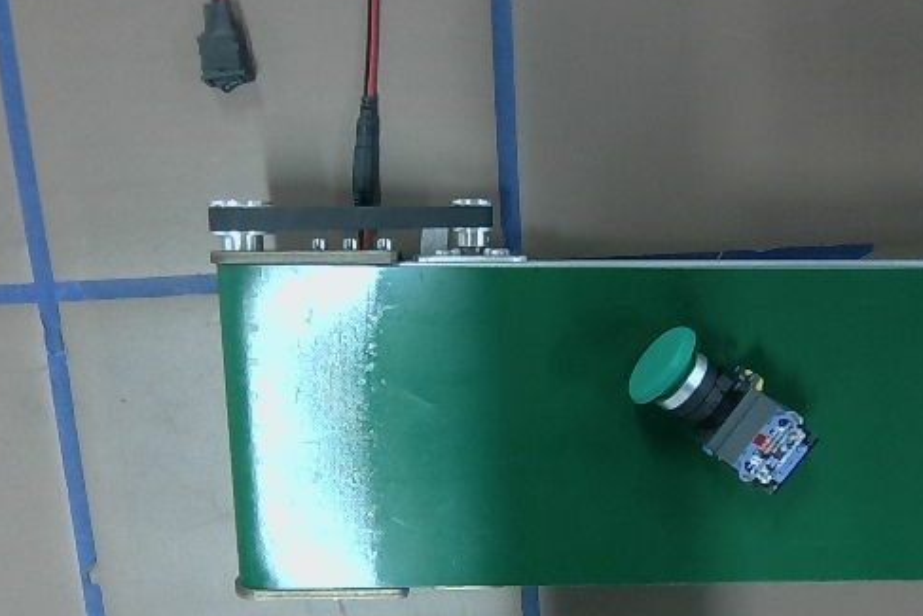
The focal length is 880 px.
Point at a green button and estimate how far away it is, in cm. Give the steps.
Location: (664, 366)
Endpoints: (634, 401), (692, 331)
Apparent span = √((692 - 634)² + (401 - 331)²) = 91 px
Real span ≈ 4.0 cm
Distance from the camera = focal length · real span / apparent span = 880 · 4.0 / 91 = 38.7 cm
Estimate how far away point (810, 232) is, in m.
0.455
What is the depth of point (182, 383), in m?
0.462
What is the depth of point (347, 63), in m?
0.429
